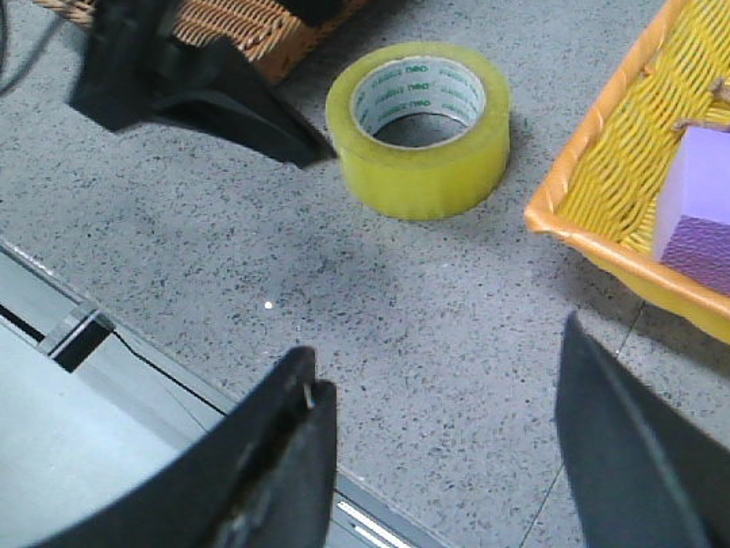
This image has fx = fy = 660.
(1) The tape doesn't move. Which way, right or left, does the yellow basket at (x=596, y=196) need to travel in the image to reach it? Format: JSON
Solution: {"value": "left"}
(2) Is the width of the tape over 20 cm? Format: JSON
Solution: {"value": false}
